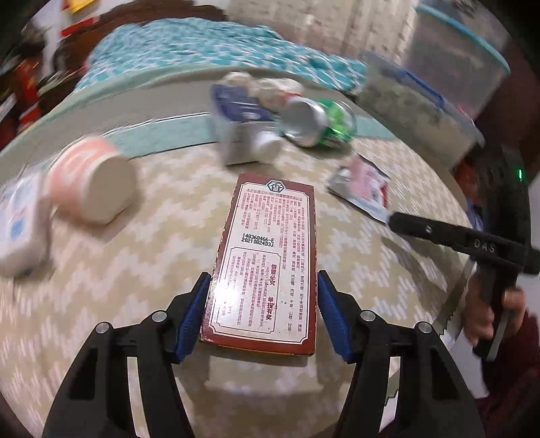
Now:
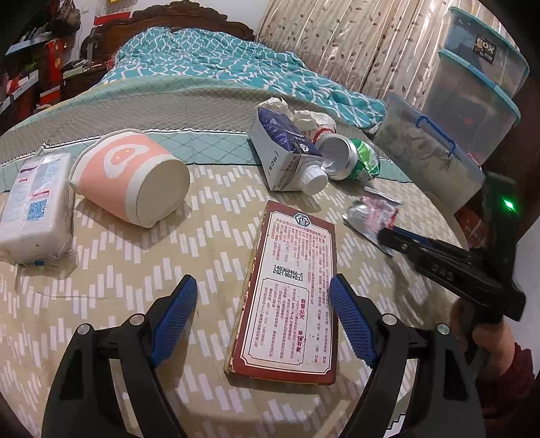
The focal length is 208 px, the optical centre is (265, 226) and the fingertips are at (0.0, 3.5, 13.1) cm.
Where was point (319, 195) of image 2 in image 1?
[282, 161]
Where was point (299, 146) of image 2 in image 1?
[245, 115]
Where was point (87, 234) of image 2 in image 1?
[62, 239]
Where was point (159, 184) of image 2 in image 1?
[105, 182]
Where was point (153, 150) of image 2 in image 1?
[99, 152]
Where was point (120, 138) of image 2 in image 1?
[76, 147]
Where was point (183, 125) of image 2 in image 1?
[146, 117]
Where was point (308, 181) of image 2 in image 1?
[258, 149]
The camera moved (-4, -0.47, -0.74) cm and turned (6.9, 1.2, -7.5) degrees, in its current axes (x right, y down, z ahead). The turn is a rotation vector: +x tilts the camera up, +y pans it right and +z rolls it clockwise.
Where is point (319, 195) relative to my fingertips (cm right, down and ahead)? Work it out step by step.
In image 1: (282, 161)
Lens distortion: small
Without the rotation = (282, 161) rotated by (-6.9, -1.2, 7.5) degrees = (284, 190)
Parallax in x = 284 - 319 = -35 px
Pixels from centre = 284 - 265 = 19 px
Depth = (focal length · move right - pixels from centre · move ahead) / parallax = (208 · (-4) - 19 · (-0.74)) / (-35) = (-832 - (-14.06)) / (-35) = -817.94 / (-35) = 23.4 cm
Right of the camera ≈ 6.3 cm
Down from the camera ≈ -3.7 cm
Offset = (right, down, depth) - fingertips = (6.3, -3.7, 23.4) - (0.0, 3.5, 13.1) = (6.3, -7.2, 10.3) cm
Between the fingers? no
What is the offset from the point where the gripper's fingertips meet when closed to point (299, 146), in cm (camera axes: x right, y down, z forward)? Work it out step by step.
In image 1: (245, 115)
Lens distortion: significant, but it mostly cancels in the depth
Without the rotation = (245, 115) rotated by (-6.9, -1.2, 7.5) degrees = (254, 143)
Parallax in x = 254 - 299 = -45 px
Pixels from centre = 254 - 265 = -11 px
Depth = (focal length · move right - pixels from centre · move ahead) / parallax = (208 · (-4) - (-11) · (-0.74)) / (-45) = (-832 - 8.14) / (-45) = -840.14 / (-45) = 18.7 cm
Right of the camera ≈ 3.2 cm
Down from the camera ≈ -7.7 cm
Offset = (right, down, depth) - fingertips = (3.2, -7.7, 18.7) - (0.0, 3.5, 13.1) = (3.2, -11.2, 5.6) cm
Between the fingers? no
